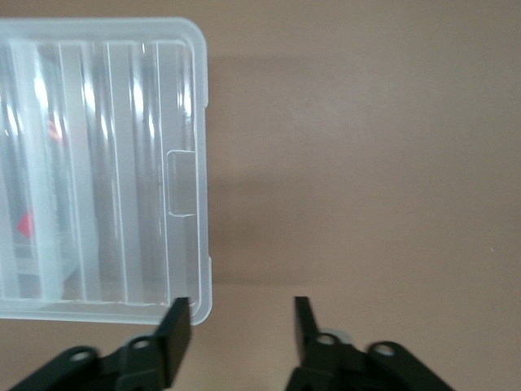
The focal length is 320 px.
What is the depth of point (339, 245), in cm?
59.4
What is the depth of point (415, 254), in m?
0.590
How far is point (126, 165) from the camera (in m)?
0.429
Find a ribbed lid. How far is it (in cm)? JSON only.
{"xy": [106, 163], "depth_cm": 43.0}
